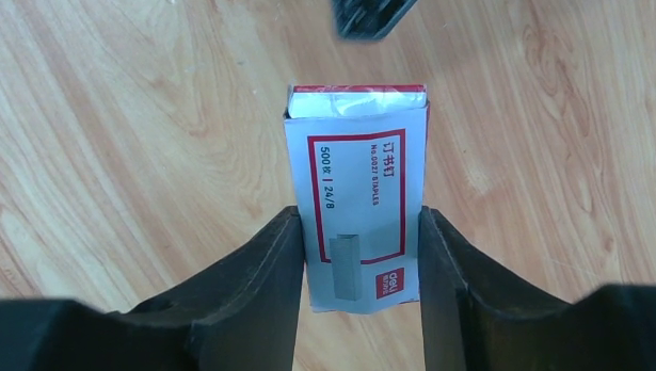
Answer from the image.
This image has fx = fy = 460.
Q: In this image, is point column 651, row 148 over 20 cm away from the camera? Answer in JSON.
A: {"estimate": true}
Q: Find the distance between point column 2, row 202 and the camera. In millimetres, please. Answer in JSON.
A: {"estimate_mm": 210}
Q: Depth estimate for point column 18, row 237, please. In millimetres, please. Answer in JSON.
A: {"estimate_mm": 215}
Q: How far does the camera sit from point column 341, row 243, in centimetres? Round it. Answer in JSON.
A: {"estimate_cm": 14}
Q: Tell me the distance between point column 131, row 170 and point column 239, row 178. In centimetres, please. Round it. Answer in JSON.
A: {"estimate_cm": 5}
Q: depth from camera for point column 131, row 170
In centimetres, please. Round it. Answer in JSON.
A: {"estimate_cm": 22}
